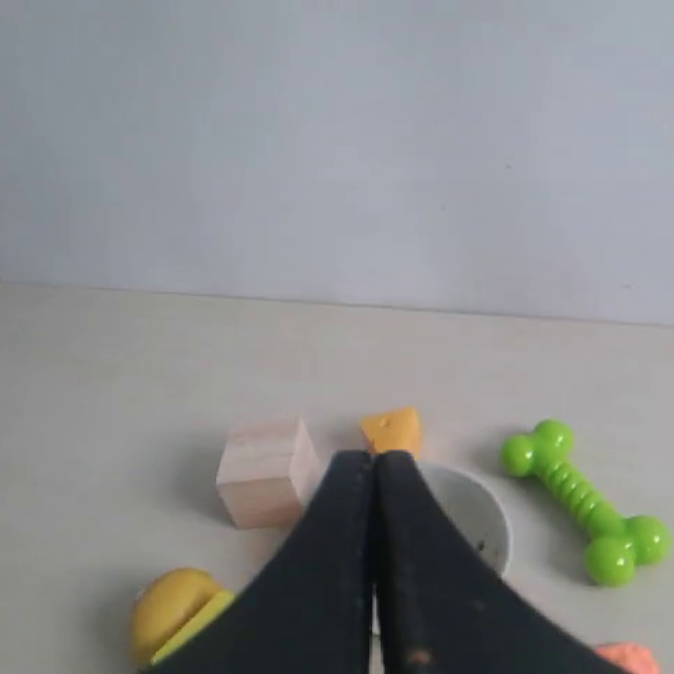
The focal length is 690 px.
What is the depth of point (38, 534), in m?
0.623
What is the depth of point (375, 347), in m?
0.714
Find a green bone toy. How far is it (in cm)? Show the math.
Pixel: (624, 544)
Edges: (533, 431), (639, 565)
Span in pixels = √((639 − 533)² + (565 − 431)²) = 171 px
Actual span ≈ 12.2 cm
Distance = focal length × actual span / span in pixels = 690 × 12.2 / 171 = 49.2 cm
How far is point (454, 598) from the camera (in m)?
0.072
